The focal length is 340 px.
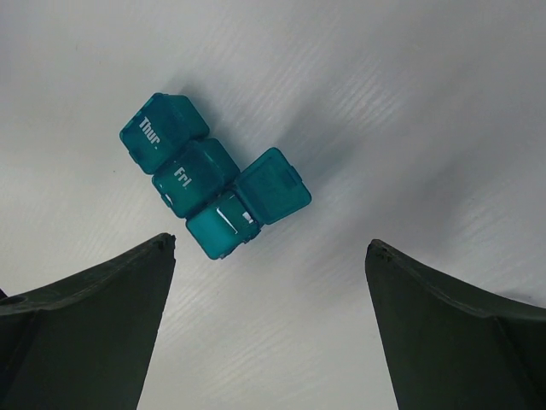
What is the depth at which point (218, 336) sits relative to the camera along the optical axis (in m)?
0.230

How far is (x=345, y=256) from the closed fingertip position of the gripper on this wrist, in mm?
52

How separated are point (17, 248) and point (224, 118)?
0.232m

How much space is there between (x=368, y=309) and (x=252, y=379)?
0.344 ft

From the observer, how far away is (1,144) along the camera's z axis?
0.809ft

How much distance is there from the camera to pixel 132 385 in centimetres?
10.9

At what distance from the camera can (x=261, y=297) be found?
0.678 feet

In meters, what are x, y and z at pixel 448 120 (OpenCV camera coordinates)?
(0.075, -0.037, 0.143)

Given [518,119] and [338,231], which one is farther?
[338,231]

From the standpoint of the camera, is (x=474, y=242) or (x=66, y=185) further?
(x=66, y=185)

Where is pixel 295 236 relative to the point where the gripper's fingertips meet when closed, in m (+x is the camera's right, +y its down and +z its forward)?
(0.015, -0.001, 0.036)

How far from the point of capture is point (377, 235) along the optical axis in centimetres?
17.0

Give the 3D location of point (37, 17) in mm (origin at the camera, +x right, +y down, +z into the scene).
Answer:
(-144, -113, 201)

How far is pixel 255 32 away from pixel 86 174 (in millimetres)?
150

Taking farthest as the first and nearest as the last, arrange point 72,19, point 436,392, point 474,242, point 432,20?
point 72,19 → point 474,242 → point 432,20 → point 436,392

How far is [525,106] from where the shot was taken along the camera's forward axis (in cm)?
13.3

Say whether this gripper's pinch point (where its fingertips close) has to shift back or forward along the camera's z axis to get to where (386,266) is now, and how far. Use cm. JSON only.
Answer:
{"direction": "back", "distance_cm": 2.8}

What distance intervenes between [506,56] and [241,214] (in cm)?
13.0

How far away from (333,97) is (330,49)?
21 millimetres

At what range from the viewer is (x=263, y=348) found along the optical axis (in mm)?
219

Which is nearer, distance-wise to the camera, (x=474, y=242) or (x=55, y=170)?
(x=474, y=242)

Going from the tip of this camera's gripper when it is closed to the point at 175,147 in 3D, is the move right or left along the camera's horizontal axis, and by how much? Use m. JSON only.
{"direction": "left", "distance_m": 0.047}

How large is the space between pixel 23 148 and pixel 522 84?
0.987ft

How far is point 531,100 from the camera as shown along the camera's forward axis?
0.132 meters

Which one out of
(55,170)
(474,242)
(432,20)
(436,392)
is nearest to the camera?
(436,392)

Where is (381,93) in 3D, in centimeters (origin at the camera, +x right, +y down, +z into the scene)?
(4.8, -5.0, 14.9)

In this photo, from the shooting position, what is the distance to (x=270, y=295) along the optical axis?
204mm
